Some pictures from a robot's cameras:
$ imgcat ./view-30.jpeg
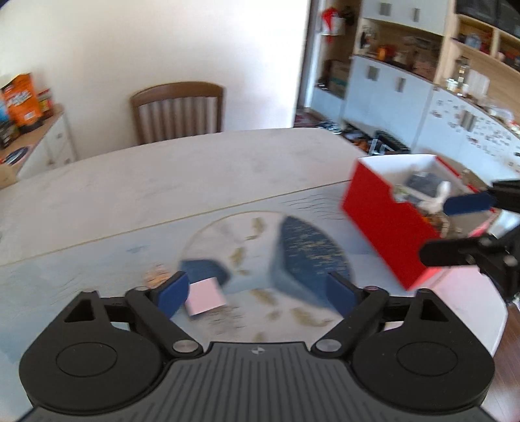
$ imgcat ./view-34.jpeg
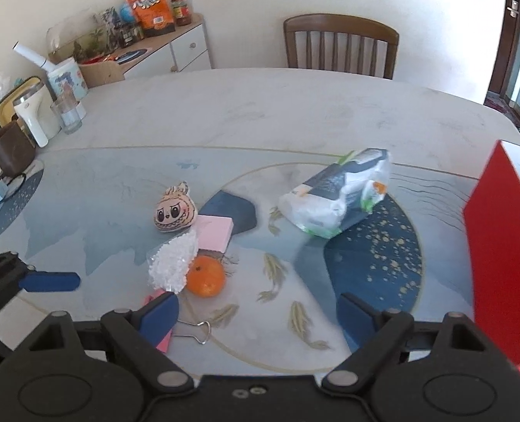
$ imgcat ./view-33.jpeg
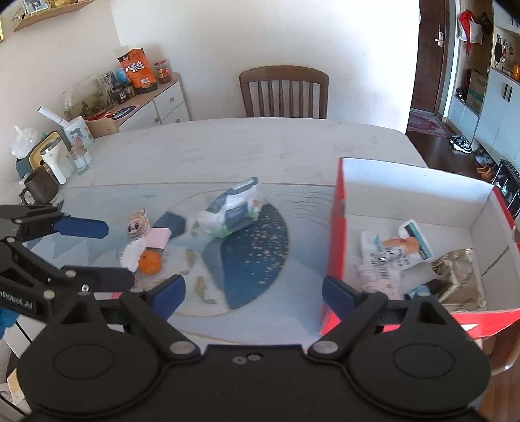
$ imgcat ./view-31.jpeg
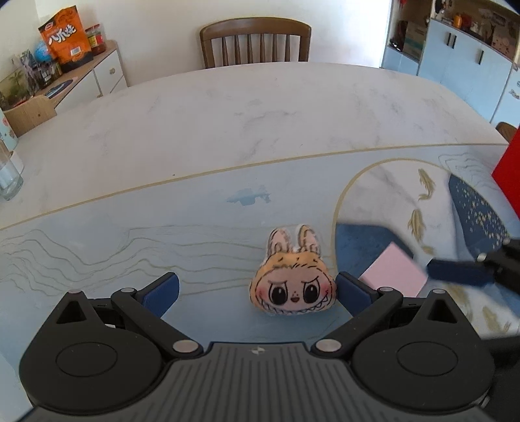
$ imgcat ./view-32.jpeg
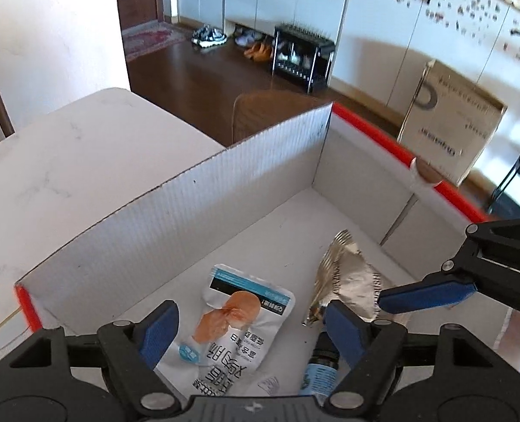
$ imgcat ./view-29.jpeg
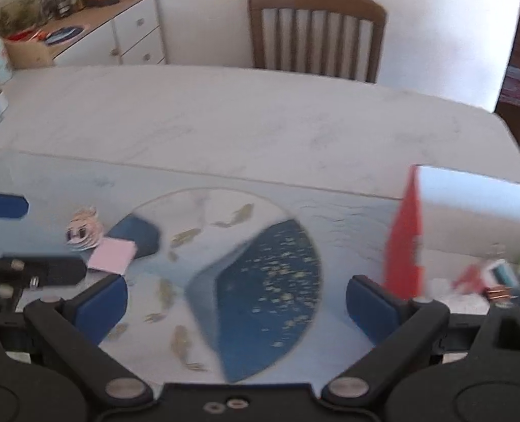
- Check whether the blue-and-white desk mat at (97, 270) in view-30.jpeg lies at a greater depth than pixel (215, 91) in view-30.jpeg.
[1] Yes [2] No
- 2
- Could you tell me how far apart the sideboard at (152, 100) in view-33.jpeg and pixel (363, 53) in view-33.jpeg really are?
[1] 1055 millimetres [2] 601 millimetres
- 1
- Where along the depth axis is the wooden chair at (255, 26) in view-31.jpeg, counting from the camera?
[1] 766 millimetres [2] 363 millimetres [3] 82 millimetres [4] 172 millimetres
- 1
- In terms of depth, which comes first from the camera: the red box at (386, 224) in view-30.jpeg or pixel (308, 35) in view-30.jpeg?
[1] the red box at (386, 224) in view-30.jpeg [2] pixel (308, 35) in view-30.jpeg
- 1
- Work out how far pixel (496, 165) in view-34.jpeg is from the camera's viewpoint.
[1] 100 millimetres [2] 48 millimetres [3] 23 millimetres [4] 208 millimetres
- 4
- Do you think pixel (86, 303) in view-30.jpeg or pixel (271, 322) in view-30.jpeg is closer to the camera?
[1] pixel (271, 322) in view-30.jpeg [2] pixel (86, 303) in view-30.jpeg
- 2
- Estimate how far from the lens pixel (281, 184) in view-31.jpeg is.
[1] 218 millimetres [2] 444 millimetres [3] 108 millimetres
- 1
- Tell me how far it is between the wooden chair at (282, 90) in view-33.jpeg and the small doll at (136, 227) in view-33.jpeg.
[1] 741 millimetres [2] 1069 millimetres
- 2
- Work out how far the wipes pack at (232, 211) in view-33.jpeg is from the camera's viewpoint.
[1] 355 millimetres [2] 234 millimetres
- 1
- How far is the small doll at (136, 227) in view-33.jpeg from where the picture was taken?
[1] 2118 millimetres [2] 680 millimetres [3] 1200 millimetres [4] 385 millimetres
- 4
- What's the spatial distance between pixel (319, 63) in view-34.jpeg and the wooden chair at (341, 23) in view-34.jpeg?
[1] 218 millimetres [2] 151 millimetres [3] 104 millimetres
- 1
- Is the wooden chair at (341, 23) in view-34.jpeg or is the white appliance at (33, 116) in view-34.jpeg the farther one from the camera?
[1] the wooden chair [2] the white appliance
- 1
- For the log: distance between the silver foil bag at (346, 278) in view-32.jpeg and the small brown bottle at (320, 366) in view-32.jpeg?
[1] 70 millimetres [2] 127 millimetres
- 1
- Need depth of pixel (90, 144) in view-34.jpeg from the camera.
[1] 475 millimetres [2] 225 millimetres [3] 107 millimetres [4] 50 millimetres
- 1
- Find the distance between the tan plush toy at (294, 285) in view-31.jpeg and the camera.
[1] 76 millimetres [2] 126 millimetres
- 2
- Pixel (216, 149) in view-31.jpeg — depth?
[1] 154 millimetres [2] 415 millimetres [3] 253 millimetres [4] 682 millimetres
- 3
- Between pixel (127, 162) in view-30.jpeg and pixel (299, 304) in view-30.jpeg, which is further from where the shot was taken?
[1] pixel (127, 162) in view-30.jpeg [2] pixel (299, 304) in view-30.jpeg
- 1
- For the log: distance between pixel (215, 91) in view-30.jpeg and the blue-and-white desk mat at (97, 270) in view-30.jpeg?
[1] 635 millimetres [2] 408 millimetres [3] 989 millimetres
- 3
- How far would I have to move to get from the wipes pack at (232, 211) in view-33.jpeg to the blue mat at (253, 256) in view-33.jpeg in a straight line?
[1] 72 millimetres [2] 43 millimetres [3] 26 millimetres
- 1
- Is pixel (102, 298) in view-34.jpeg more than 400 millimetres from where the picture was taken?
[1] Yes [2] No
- 2
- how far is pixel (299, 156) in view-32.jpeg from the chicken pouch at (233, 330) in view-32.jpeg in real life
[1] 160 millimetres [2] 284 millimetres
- 1
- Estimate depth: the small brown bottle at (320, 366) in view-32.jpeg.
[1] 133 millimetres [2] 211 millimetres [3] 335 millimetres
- 2
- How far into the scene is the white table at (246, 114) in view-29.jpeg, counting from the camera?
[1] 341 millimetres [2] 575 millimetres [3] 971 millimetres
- 2
